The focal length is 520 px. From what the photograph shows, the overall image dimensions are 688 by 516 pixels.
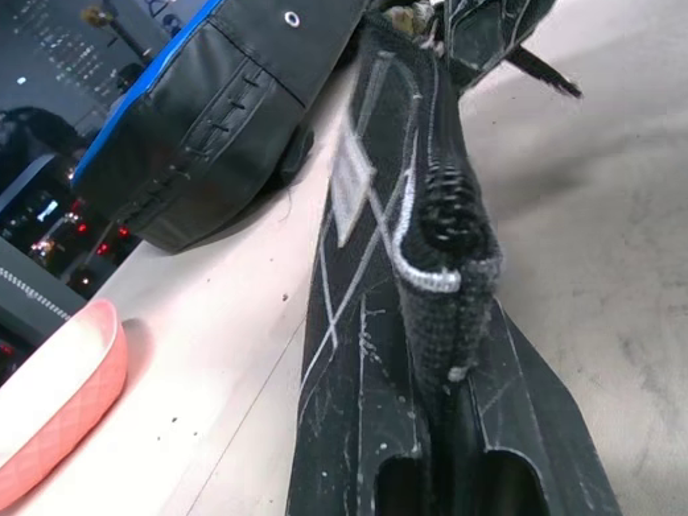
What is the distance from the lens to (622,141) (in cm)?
18.6

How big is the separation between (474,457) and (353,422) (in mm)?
14

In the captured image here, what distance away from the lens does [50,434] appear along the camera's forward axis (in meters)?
0.290

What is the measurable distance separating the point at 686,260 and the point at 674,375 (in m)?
0.036

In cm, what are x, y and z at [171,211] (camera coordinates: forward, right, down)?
(40.8, -13.1, -3.5)

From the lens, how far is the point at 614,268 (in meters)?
0.149

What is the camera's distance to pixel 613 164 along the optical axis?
0.593 feet

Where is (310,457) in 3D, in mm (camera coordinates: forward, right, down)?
(61, -4, 23)

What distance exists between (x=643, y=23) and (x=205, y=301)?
0.287 metres

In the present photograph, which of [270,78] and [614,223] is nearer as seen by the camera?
[614,223]

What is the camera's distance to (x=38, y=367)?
386 millimetres

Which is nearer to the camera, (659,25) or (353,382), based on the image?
(353,382)

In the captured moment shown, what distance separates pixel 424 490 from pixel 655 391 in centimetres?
8.5

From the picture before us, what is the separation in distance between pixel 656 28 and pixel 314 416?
24.1 cm

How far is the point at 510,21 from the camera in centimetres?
11.1

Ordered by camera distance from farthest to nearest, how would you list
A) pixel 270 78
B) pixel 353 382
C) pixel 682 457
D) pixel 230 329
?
1. pixel 270 78
2. pixel 230 329
3. pixel 682 457
4. pixel 353 382

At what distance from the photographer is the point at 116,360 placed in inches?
12.38

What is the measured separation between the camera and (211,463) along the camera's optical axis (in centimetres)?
21.4

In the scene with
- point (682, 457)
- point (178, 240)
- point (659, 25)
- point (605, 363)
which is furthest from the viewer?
point (178, 240)

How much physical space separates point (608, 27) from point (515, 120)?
6.7cm

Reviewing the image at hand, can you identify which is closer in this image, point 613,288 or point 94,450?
point 613,288

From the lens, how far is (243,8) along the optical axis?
0.383 meters

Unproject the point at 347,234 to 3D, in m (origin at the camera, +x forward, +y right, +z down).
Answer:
(0.122, 0.001, -0.005)
